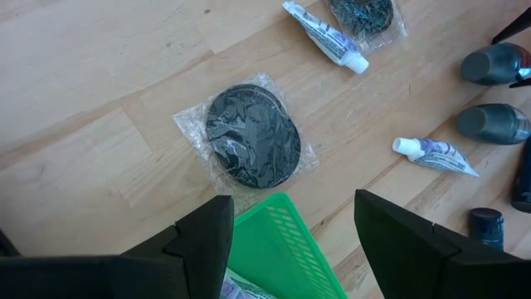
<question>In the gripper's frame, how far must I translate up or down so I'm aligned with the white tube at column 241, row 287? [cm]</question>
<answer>down 13</answer>
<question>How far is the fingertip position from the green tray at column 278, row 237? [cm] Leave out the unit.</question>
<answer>15</answer>
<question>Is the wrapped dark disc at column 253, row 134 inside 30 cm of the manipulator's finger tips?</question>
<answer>Yes</answer>
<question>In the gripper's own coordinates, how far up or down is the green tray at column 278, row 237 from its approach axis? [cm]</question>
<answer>down 10</answer>
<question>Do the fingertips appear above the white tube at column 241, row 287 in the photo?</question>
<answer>Yes</answer>
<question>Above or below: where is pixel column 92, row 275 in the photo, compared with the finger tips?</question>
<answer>Below</answer>
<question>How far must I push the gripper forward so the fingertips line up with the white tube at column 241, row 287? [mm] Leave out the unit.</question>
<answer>75</answer>
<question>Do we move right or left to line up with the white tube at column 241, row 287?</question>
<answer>left</answer>
